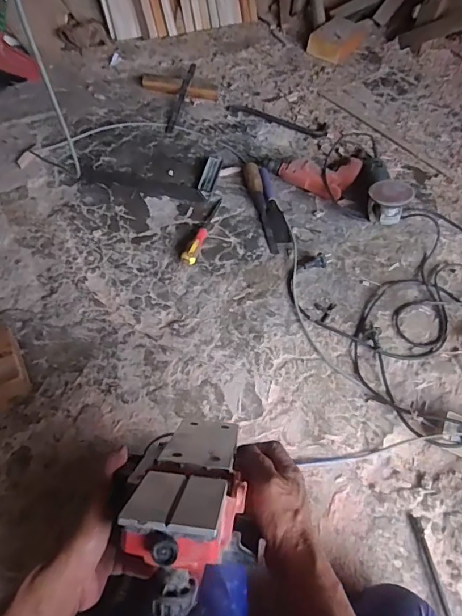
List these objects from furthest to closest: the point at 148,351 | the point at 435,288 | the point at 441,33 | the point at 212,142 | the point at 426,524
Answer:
the point at 441,33 → the point at 212,142 → the point at 435,288 → the point at 148,351 → the point at 426,524

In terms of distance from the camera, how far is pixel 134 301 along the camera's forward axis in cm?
94.4

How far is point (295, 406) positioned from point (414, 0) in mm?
1555

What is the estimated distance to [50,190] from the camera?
1.120m

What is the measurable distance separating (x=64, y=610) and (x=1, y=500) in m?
0.411

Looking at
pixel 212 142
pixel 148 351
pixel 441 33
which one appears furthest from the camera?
pixel 441 33

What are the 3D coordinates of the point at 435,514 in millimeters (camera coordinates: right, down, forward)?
(333, 337, 744)

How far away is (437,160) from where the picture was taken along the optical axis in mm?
1288

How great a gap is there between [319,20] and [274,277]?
1217mm

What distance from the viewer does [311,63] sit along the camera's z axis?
156.1cm

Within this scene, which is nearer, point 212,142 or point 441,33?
point 212,142

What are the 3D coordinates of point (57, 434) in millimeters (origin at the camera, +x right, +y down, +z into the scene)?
(-289, 210, 758)

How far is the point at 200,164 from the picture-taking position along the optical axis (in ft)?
3.966

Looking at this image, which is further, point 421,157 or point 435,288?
point 421,157

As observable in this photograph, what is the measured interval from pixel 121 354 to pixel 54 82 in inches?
38.51

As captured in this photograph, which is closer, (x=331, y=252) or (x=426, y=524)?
(x=426, y=524)

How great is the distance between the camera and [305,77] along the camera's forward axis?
1.508 m

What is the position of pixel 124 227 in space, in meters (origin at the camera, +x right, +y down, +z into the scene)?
(-0.249, -0.187, 1.063)

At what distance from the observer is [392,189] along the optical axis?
1016 millimetres

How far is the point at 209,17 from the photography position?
1623 millimetres

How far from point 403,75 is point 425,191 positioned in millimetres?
607

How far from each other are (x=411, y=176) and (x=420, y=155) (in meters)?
0.106

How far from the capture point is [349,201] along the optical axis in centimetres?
114.5
